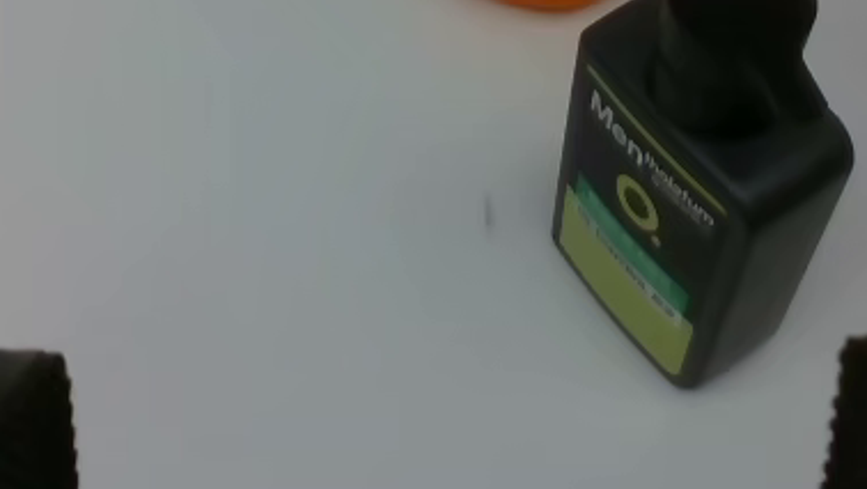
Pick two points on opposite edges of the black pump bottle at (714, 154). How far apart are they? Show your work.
Actual size ≈ 8.1 cm
Edge pixels: (608, 15), (804, 270)
Size in pixels = √((804 - 608)² + (270 - 15)²) = 322 px
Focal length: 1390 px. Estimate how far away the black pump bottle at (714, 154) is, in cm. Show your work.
Depth = focal length · actual size / size in pixels = 1390 · 8.1 / 322 = 35.0 cm
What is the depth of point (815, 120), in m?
0.316
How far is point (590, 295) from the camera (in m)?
0.404
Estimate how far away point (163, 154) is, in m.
0.432
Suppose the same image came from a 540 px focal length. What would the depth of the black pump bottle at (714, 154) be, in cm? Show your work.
Depth = focal length · actual size / size in pixels = 540 · 8.1 / 322 = 13.6 cm
